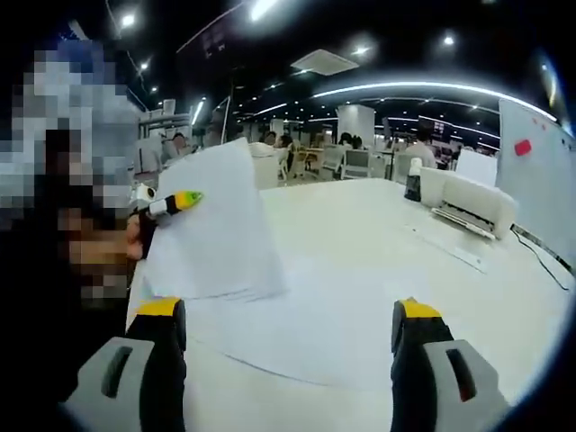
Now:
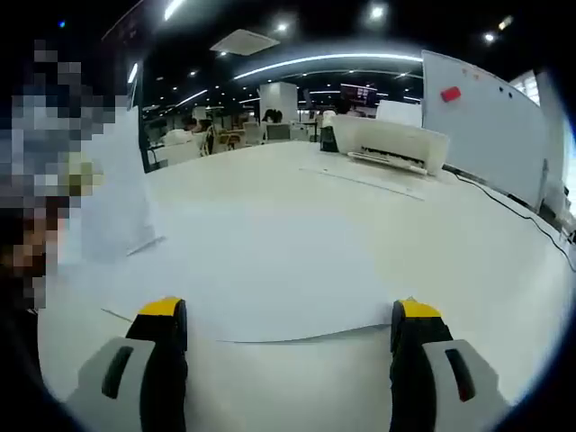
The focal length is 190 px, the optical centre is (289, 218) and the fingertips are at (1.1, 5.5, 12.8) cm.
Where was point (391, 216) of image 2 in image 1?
[462, 292]
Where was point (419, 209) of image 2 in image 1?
[483, 285]
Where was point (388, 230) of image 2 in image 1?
[458, 307]
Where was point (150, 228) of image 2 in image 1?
[276, 279]
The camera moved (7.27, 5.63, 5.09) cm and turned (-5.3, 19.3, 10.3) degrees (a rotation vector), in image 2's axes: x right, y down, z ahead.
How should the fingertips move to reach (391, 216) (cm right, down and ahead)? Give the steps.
Match in image 1: (462, 292)
Lens distortion: too large to triangulate
Estimated depth ≈ 23.3 cm
Right of the camera ≈ 14.1 cm
Down from the camera ≈ -0.3 cm
Offset = (right, down, depth) - fingertips = (14.1, -0.3, 23.3) - (1.1, 5.5, 12.8) = (13.0, -5.8, 10.5) cm
If I closed now, would that point be between the fingertips? no
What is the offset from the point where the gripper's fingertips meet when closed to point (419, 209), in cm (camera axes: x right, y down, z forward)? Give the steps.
Match in image 1: (483, 285)
Lens distortion: too large to triangulate
Estimated depth ≈ 25.6 cm
Right of the camera ≈ 21.3 cm
Down from the camera ≈ -1.5 cm
Offset = (right, down, depth) - fingertips = (21.3, -1.5, 25.6) - (1.1, 5.5, 12.8) = (20.2, -7.0, 12.8) cm
If I closed now, would that point be between the fingertips? no
